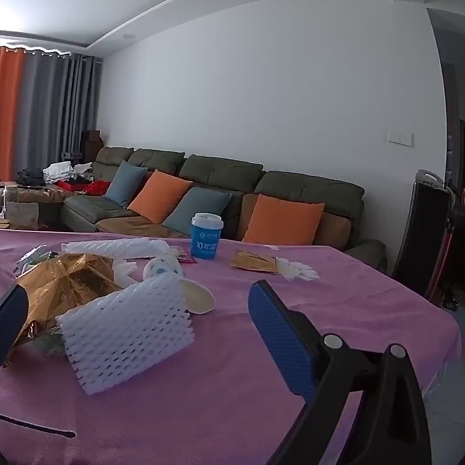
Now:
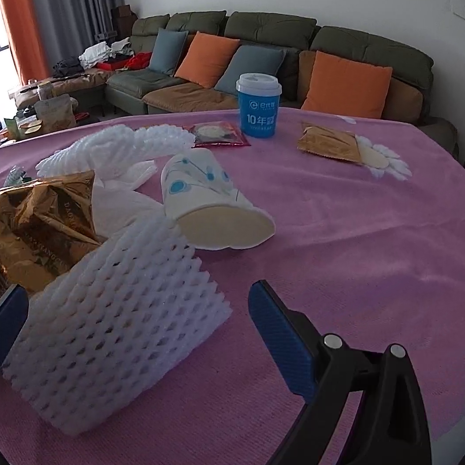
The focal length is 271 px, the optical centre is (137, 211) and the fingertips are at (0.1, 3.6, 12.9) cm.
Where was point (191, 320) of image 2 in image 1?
[173, 337]
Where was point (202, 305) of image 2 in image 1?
[180, 331]
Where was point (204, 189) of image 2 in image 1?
[178, 273]
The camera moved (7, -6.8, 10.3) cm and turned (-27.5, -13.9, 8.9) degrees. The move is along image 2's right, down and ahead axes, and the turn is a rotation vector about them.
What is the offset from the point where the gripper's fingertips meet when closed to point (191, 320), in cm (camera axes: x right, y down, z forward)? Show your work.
Same point in image 1: (173, 337)
Lens distortion: large, but it has little effect on this depth
Corrected for the turn = (173, 337) rotated by (27.5, 13.9, -8.9) degrees = (247, 190)
Shift in y = 190 - 320 = -130 px
Pixels from centre = 190 - 211 = -21 px
Depth = (focal length * move down - pixels from centre * move ahead) / shift = (271 * (-6.8) - (-21) * 10.3) / (-130) = (-1842.8 - (-216.3)) / (-130) = -1626.5 / (-130) = 12.5 cm
Right of the camera ~ 2.7 cm
Down from the camera ~ 5.4 cm
Offset = (right, down, depth) - fingertips = (2.7, 5.4, 12.5) - (0.1, 3.6, 12.9) = (2.6, 1.8, -0.4) cm
Would the fingertips close on that exact spot? maybe
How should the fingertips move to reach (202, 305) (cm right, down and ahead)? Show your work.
Same point in image 1: (180, 331)
Lens distortion: large, but it has little effect on this depth
Corrected for the turn = (180, 331) rotated by (27.5, 13.9, -8.9) degrees = (254, 184)
Shift in y = 184 - 305 = -121 px
Pixels from centre = 184 - 211 = -27 px
Depth = (focal length * move down - pixels from centre * move ahead) / shift = (271 * (-6.8) - (-27) * 10.3) / (-121) = (-1842.8 - (-278.1)) / (-121) = -1564.7 / (-121) = 12.9 cm
Right of the camera ~ 3.3 cm
Down from the camera ~ 4.8 cm
Offset = (right, down, depth) - fingertips = (3.3, 4.8, 12.9) - (0.1, 3.6, 12.9) = (3.2, 1.2, 0.0) cm
Would the fingertips close on that exact spot? maybe
